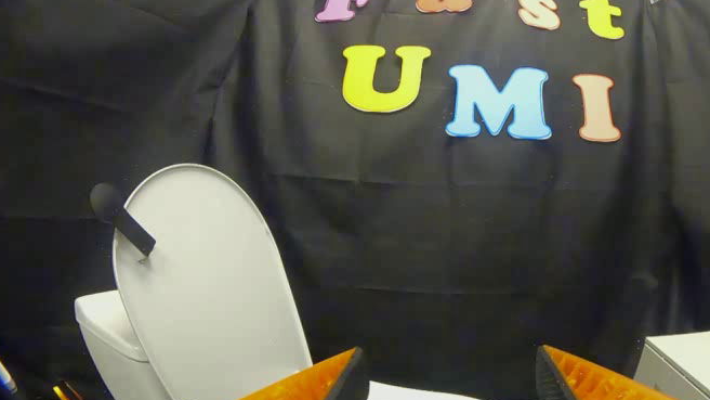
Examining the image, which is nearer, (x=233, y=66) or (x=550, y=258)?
(x=550, y=258)

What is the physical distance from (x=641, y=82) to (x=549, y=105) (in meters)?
0.438

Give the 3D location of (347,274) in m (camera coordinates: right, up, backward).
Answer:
(-0.032, -0.294, -1.214)

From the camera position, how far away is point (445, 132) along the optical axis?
1168mm

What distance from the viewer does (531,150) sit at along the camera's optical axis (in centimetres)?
108.5

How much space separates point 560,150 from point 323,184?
0.844 m

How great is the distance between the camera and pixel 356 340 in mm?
1202

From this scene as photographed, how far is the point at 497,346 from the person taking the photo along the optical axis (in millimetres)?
1099

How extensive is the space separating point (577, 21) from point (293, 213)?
142.5 cm

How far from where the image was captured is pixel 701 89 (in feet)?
2.433

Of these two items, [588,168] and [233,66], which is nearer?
[588,168]

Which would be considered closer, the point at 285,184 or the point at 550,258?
the point at 550,258

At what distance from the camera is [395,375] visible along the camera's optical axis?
3.862ft

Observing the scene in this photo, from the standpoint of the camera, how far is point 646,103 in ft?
3.098

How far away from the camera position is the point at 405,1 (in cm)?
127.7

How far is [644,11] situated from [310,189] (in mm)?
1692

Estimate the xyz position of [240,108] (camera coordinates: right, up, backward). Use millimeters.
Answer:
(-477, 405, -1340)

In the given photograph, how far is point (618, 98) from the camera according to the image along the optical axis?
1.001m

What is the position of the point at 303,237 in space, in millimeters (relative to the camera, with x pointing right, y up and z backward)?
(-187, -151, -1255)

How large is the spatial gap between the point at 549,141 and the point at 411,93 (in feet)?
1.736

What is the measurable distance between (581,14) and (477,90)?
0.661 metres
